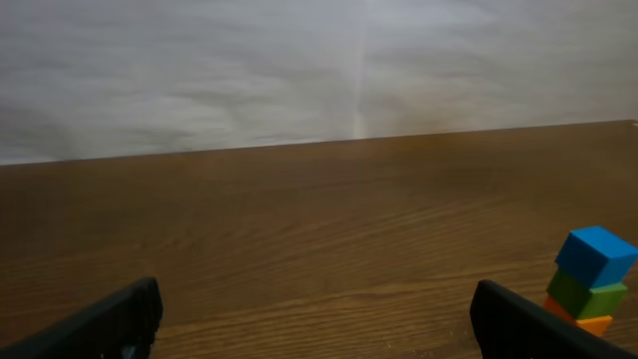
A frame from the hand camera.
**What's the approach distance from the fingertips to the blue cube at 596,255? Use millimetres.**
102 millimetres

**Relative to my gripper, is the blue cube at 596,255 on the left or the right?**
right

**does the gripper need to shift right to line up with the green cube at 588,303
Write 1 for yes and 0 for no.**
1

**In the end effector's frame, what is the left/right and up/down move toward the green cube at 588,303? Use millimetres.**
179 millimetres right, 94 millimetres down

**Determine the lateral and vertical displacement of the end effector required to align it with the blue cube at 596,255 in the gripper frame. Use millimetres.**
175 millimetres right, 60 millimetres down

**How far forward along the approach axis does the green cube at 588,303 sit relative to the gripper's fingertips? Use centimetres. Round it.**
10 centimetres

